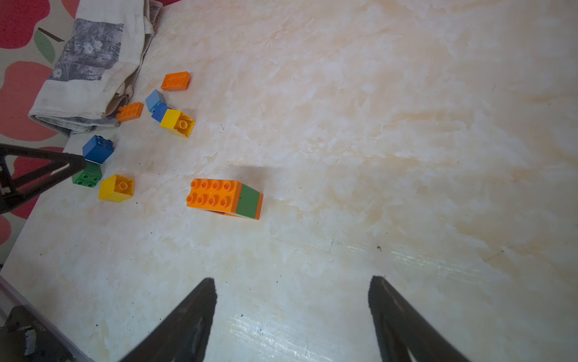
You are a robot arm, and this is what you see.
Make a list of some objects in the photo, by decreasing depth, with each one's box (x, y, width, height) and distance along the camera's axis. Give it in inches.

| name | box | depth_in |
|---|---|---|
| folded cloth | [29, 0, 134, 135] | 18.2 |
| orange toy block | [116, 102, 28, 20] | 17.1 |
| blue toy block | [145, 90, 21, 23] | 16.1 |
| orange toy block | [161, 71, 30, 20] | 15.8 |
| blue toy block | [152, 103, 19, 20] | 15.3 |
| yellow toy block | [99, 175, 35, 28] | 13.7 |
| yellow toy block | [160, 109, 35, 29] | 13.5 |
| green toy block | [235, 184, 25, 35] | 9.3 |
| orange toy block | [186, 179, 57, 34] | 8.6 |
| orange and green block | [186, 179, 77, 41] | 8.4 |

